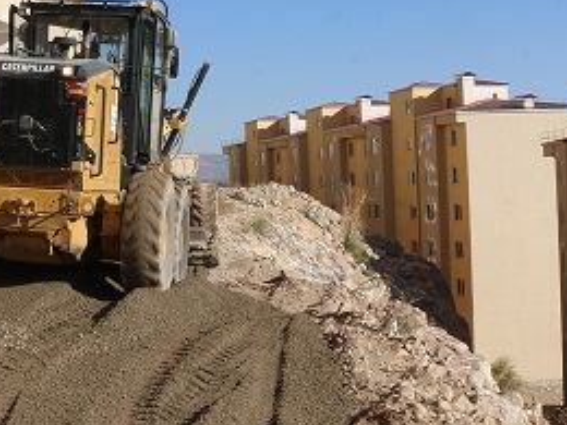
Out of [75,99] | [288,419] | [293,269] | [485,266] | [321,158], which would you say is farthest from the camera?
[321,158]

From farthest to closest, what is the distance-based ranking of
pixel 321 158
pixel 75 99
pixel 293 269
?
pixel 321 158 > pixel 293 269 > pixel 75 99

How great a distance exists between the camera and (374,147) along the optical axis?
70.8m

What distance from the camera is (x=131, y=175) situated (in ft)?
42.8

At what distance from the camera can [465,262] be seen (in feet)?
193

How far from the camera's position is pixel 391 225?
68.9 meters

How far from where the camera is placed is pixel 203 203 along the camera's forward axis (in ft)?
48.9

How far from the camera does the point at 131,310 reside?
35.1 ft

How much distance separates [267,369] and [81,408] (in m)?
1.94

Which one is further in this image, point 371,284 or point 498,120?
point 498,120

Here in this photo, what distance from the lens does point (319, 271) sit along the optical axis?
2026 centimetres

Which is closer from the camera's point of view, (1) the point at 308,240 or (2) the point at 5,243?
(2) the point at 5,243

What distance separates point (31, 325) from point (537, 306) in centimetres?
5070

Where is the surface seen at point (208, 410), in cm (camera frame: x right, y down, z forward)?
(-50, 132, 784)

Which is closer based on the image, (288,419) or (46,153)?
(288,419)

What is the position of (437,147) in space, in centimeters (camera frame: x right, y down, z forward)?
(778, -336, 6125)

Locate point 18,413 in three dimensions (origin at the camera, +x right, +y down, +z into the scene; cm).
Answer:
(-177, 134, 774)

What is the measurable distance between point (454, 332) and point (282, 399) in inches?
676

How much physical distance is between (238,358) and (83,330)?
5.12ft

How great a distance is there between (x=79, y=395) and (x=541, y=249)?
53.6 meters

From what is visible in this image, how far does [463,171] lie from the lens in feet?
192

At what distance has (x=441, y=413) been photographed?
8142 mm

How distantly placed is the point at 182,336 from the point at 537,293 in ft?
164
